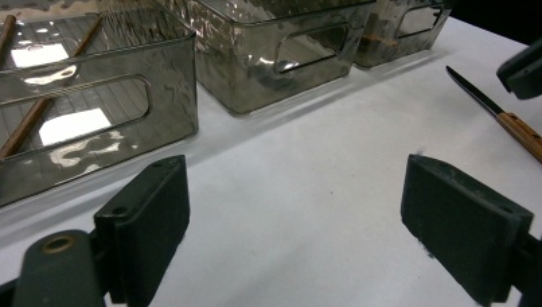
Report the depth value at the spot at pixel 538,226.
7.6 inches
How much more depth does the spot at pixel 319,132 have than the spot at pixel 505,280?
6.9 inches
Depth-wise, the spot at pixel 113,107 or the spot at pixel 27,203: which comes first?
the spot at pixel 27,203
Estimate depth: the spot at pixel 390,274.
6.2 inches
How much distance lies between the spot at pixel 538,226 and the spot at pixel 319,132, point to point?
6.3 inches
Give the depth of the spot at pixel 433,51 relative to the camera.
15.3 inches
